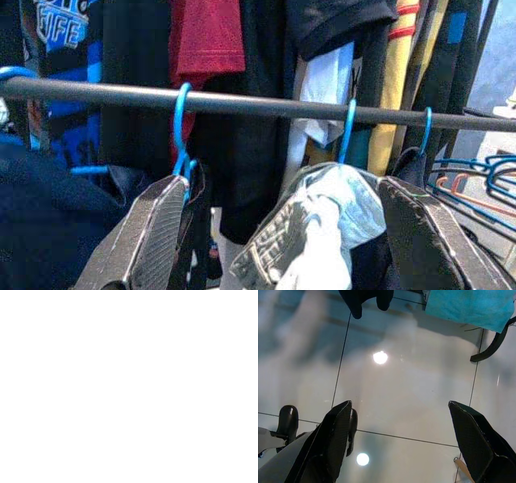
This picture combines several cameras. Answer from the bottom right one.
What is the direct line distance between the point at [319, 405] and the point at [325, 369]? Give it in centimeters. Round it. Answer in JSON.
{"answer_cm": 15}

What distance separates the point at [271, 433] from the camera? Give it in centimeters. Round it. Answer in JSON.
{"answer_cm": 52}

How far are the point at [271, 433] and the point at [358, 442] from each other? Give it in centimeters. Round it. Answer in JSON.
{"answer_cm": 30}

